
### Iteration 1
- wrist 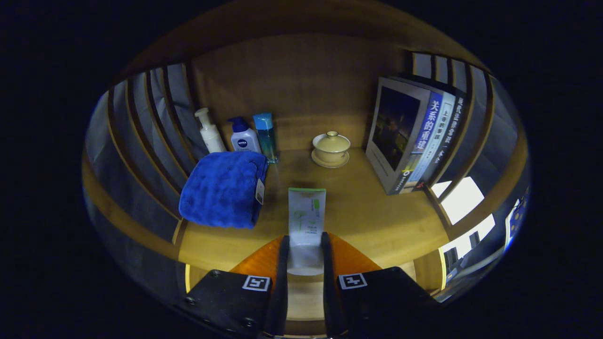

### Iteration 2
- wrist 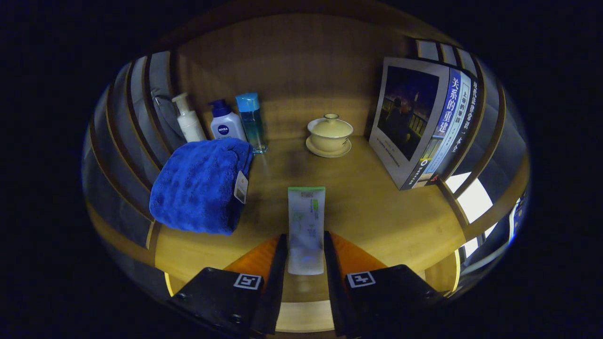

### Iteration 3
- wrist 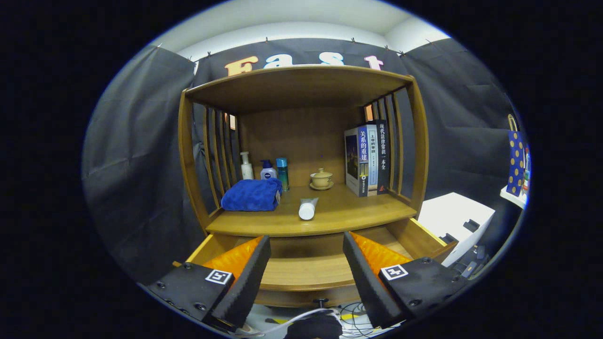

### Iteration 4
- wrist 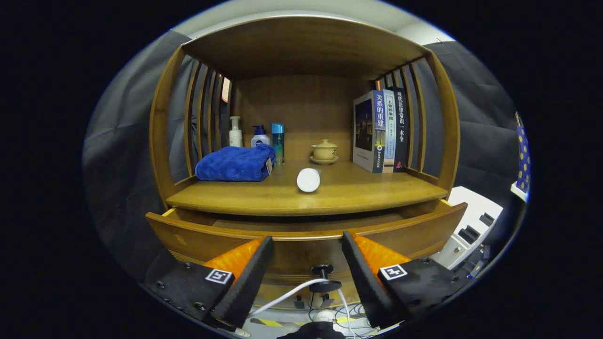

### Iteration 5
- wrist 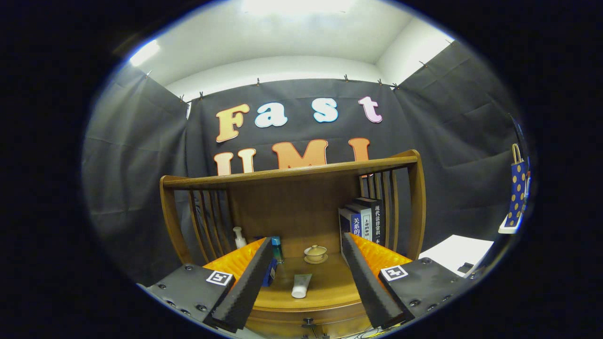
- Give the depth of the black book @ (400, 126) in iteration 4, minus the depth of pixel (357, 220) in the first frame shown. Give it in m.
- 0.09 m
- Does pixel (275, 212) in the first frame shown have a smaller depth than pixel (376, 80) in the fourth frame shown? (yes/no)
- yes
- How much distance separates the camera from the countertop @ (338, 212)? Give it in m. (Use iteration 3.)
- 0.41 m
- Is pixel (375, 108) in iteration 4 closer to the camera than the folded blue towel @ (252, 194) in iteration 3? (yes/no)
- yes
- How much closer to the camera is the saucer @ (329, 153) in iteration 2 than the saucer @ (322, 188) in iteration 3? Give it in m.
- 0.30 m
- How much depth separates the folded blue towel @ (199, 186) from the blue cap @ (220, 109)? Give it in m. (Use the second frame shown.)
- 0.06 m
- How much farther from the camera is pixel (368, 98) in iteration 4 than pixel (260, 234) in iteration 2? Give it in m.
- 0.18 m
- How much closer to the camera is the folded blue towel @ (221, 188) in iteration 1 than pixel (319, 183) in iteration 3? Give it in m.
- 0.33 m
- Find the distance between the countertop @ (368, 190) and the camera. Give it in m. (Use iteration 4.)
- 0.27 m
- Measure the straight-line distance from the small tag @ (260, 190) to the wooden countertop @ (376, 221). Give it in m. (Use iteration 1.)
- 0.24 m
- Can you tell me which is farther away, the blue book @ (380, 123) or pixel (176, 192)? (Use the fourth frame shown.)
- the blue book @ (380, 123)
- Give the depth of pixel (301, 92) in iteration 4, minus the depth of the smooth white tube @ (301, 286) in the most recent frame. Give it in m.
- 0.17 m
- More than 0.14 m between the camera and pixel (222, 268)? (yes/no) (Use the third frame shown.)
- no
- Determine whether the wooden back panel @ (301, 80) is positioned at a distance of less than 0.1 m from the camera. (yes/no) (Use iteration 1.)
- no
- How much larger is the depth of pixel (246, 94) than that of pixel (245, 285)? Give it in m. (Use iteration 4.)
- 0.45 m
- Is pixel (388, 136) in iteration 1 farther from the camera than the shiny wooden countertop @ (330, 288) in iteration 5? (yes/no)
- no
